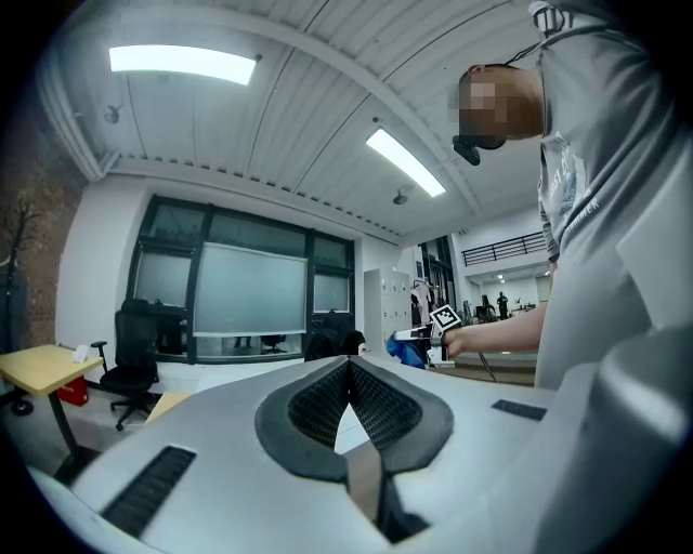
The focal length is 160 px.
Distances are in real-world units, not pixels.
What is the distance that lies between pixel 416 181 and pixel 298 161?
61.27 inches

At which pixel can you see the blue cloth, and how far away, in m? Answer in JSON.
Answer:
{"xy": [405, 347], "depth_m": 0.446}

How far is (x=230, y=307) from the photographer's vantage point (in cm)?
212.0

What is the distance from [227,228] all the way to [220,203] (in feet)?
1.407

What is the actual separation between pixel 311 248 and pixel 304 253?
0.572ft

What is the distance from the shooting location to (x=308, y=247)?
311.3 centimetres

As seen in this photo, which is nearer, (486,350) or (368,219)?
(486,350)

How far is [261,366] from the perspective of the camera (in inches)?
83.13

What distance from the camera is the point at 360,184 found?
2.365 metres

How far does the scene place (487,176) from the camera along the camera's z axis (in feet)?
6.156

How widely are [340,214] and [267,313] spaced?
2.260 meters

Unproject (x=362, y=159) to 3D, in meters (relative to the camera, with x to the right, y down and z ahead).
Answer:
(0.156, -1.572, 1.878)

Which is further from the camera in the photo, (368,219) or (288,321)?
(368,219)

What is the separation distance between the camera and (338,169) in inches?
80.61

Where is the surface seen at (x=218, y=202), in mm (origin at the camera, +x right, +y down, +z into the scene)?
(-2088, -1193, 2030)

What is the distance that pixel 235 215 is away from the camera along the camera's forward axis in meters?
2.342

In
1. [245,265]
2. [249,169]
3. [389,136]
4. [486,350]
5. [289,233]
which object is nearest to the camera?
[486,350]

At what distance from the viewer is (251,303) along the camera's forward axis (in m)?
2.340
